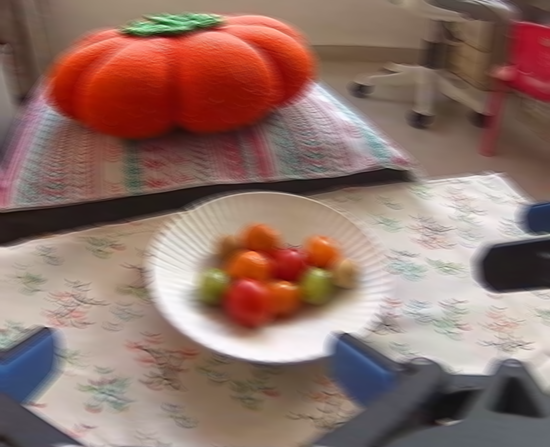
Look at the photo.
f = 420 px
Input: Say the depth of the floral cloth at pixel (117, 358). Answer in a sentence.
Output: As far as I can tell, the floral cloth at pixel (117, 358) is 321 millimeters from the camera.
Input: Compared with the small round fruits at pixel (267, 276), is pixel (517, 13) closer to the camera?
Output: Nope
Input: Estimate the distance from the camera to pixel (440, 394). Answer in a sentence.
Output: Relative to the camera, pixel (440, 394) sits at a depth of 85 millimeters.
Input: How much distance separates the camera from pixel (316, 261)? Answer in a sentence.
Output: In this image, the depth of pixel (316, 261) is roughly 388 millimeters.
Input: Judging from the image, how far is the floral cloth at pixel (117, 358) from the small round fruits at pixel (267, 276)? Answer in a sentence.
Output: The Euclidean distance from the floral cloth at pixel (117, 358) to the small round fruits at pixel (267, 276) measures 148 millimeters.
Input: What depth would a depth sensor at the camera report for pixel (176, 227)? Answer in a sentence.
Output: The distance between the lens and pixel (176, 227) is 400 millimeters.
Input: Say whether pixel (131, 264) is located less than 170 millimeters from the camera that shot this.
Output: Nope
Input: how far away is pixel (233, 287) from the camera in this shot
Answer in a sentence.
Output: In camera coordinates, pixel (233, 287) has a depth of 333 millimeters.
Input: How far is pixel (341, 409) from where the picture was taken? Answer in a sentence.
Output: The distance between the lens and pixel (341, 409) is 307 millimeters.
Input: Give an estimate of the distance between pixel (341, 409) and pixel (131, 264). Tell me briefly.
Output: Straight-line distance, pixel (341, 409) to pixel (131, 264): 247 millimeters.
